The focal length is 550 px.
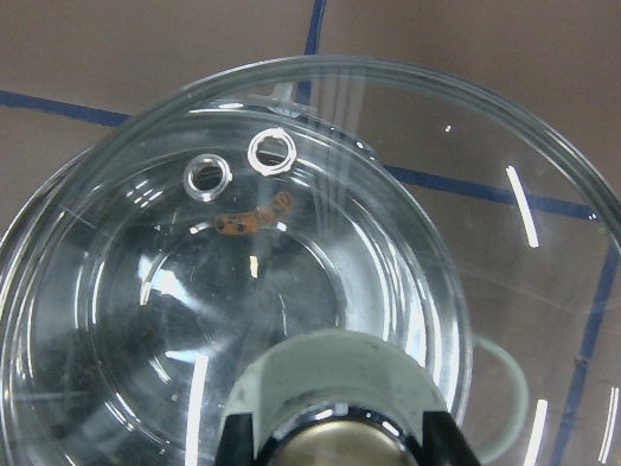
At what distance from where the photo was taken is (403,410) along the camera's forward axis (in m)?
0.151

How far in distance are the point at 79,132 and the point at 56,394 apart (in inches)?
8.80

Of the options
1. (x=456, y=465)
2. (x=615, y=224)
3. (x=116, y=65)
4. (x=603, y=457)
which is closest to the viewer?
(x=456, y=465)

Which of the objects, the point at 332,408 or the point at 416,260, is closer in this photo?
the point at 332,408

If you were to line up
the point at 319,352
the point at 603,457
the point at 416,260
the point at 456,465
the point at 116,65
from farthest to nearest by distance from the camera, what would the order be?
the point at 603,457, the point at 116,65, the point at 416,260, the point at 319,352, the point at 456,465

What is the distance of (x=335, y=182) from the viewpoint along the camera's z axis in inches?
10.09

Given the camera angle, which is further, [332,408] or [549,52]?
[549,52]

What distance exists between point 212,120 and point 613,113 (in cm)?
30.3

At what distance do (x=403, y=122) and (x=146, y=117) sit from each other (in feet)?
0.728

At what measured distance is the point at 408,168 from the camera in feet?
1.274

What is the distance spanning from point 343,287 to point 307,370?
0.144 m

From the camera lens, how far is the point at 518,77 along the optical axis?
38.4cm

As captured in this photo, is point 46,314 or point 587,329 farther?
point 587,329

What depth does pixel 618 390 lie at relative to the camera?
403mm

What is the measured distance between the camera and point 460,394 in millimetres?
274

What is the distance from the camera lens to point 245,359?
0.310 metres

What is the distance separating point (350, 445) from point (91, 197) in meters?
0.135

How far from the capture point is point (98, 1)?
0.376 m

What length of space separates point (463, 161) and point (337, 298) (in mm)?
152

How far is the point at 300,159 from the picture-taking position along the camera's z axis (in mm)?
242

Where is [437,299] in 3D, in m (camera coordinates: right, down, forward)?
(0.066, 0.035, 0.289)

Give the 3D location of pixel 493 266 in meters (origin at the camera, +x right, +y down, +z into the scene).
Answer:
(0.130, 0.024, 0.395)

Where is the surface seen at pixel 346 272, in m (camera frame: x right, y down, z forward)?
(0.019, 0.021, 0.297)
